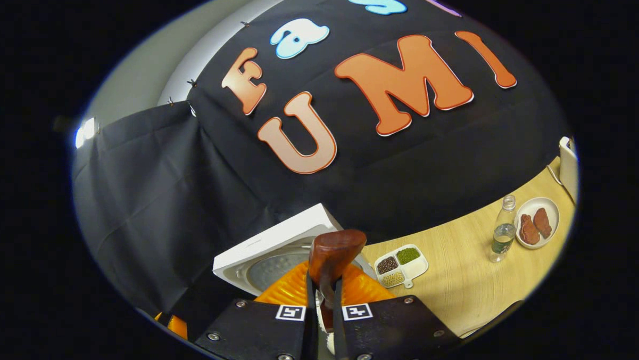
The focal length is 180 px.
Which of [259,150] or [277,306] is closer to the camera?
[277,306]

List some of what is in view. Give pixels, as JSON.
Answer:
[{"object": "wooden table", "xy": [459, 285]}]

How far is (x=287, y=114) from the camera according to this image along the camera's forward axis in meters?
0.599

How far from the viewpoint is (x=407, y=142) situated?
1.569 feet

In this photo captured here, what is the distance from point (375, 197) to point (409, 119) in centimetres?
35.7

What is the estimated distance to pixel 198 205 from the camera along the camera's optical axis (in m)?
0.620

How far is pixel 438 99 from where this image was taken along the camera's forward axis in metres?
0.360

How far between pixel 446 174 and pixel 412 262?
349 mm

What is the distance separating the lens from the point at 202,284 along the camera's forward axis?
1.406 feet

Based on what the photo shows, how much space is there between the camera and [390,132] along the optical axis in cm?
48.3

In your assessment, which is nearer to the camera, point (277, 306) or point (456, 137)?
point (277, 306)

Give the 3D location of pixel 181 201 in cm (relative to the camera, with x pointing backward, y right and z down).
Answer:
(-56.1, -60.4, 10.3)

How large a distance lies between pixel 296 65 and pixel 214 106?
572 mm

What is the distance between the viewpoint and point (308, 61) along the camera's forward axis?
452 millimetres

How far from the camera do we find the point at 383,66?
14.72 inches

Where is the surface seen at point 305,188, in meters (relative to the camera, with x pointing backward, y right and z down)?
(-0.769, -0.063, 0.042)

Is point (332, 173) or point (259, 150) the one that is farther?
point (259, 150)

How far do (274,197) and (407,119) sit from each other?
0.738 metres
